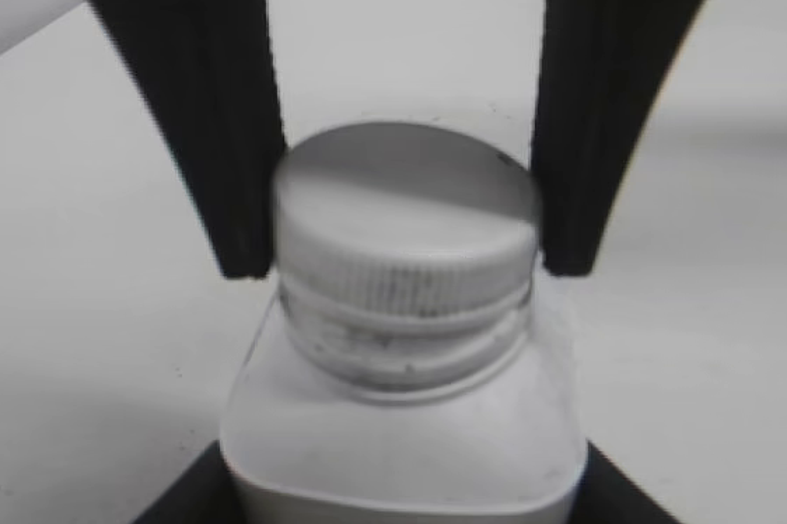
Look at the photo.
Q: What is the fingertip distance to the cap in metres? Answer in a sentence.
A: The gap between the jaw tips and the cap is about 0.06 m.
